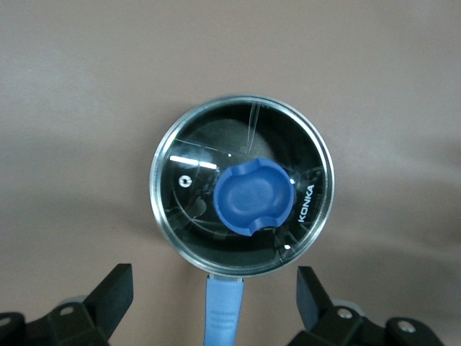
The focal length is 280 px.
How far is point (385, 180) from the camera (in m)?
0.367
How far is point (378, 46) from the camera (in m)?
0.348
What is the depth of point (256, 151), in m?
0.332
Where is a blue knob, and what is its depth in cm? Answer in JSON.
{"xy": [252, 196], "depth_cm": 21.3}
